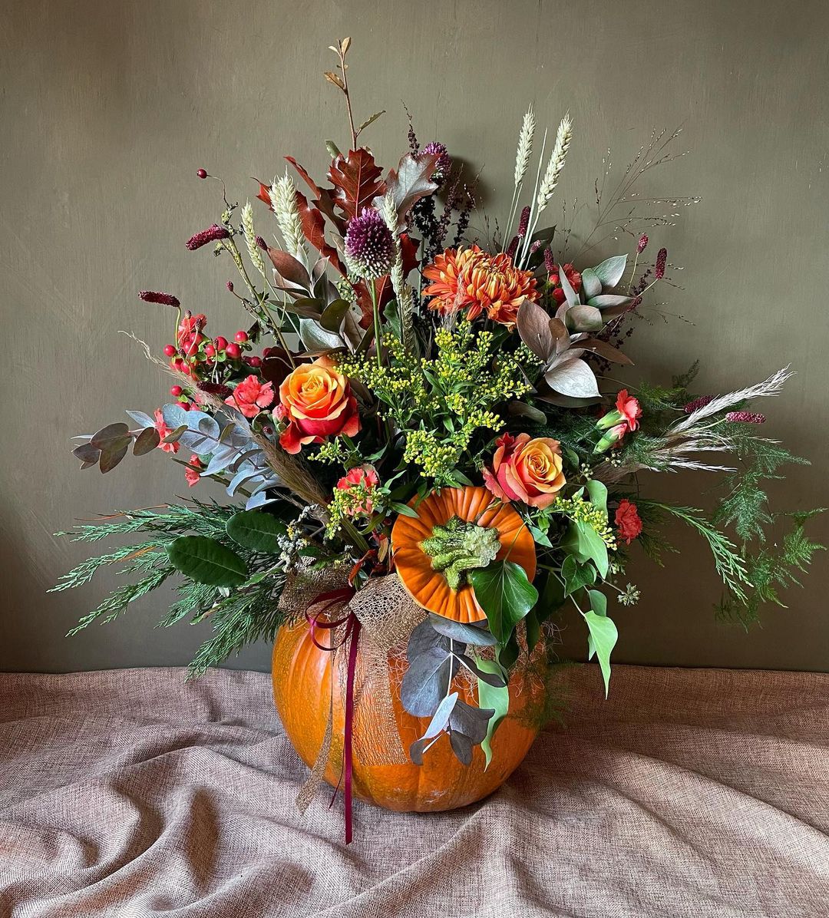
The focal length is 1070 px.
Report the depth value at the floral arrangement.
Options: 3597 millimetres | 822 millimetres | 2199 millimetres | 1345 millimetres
822 millimetres
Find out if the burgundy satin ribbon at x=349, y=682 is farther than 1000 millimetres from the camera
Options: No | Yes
No
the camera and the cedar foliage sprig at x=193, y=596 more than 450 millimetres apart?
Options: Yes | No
Yes
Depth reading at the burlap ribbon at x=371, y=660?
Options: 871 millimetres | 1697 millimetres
871 millimetres
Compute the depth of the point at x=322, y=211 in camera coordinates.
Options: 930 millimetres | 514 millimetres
930 millimetres
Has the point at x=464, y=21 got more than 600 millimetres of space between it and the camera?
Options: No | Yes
Yes
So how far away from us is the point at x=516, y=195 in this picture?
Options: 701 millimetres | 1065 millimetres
1065 millimetres
